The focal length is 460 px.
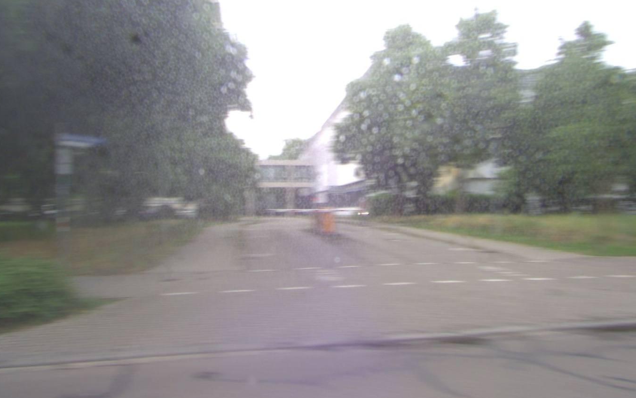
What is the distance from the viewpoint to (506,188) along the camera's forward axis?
36851 mm

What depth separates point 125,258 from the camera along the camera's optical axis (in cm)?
1218

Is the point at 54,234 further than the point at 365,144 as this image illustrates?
No

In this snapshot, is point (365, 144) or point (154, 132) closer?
point (154, 132)

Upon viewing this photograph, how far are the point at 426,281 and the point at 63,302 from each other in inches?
246

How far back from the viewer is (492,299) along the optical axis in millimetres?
7402

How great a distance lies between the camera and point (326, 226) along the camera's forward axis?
20008 millimetres

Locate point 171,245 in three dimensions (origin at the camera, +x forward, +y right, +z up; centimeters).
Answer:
(1451, -461, -140)

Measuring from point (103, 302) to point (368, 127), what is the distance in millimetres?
28506

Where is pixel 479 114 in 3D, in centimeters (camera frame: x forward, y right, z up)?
(2558, 895, 449)

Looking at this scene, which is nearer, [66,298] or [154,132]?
[66,298]

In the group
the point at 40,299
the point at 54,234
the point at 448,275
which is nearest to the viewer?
the point at 40,299

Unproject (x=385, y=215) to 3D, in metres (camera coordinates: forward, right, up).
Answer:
(39.80, 5.87, -1.34)

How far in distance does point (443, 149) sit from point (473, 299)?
19.4 meters

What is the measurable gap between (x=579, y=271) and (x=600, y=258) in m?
2.52

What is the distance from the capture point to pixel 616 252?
13.0m

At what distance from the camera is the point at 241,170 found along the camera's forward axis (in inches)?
1564

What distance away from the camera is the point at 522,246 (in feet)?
49.8

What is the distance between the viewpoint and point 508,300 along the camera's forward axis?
24.0 feet

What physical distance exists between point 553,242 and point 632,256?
2762mm

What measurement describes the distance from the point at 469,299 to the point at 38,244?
494 inches

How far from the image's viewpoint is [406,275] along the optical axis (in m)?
9.69

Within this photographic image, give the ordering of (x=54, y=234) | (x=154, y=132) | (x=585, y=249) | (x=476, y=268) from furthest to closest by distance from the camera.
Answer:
1. (x=154, y=132)
2. (x=54, y=234)
3. (x=585, y=249)
4. (x=476, y=268)
